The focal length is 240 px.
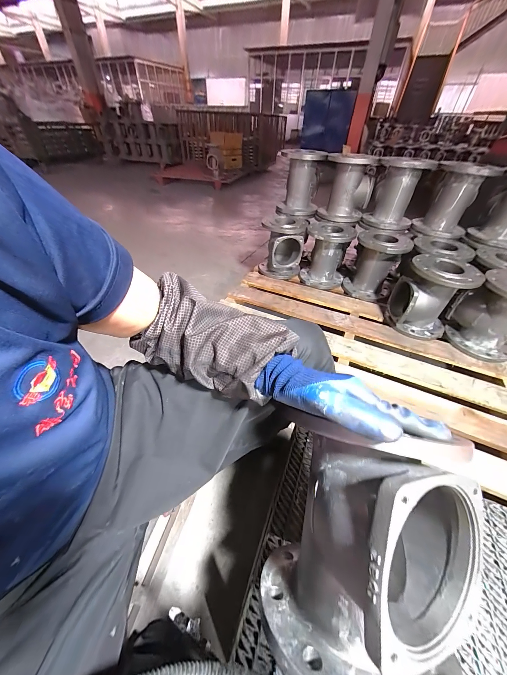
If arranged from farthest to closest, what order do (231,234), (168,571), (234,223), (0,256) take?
(234,223)
(231,234)
(168,571)
(0,256)

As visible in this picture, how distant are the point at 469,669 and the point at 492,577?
130mm

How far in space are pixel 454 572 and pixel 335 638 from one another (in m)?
0.14

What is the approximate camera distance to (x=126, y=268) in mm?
233

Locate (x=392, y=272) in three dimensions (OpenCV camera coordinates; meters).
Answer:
(0.715, -0.335, 1.215)

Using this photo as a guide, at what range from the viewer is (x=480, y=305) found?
2.614 ft

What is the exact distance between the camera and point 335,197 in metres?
1.10

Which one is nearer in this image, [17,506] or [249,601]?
[17,506]

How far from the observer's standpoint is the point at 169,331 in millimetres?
300

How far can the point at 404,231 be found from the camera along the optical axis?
3.369 feet

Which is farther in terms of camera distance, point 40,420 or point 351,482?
point 351,482

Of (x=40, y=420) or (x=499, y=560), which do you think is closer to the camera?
(x=40, y=420)

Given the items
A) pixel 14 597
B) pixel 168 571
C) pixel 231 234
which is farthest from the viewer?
pixel 231 234

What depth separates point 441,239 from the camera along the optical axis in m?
0.96

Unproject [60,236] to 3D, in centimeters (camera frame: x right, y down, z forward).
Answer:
(-13.9, -7.2, 17.0)

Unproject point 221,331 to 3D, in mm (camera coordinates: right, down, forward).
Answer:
(-40, -8, 299)

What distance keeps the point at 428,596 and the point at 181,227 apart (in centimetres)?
235.7

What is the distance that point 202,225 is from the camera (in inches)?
80.54

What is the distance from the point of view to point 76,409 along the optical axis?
0.20 m

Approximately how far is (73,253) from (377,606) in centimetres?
35.9

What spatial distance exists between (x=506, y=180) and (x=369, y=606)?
55.44 inches

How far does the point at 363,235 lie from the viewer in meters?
1.01

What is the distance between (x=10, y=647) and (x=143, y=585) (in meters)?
0.35
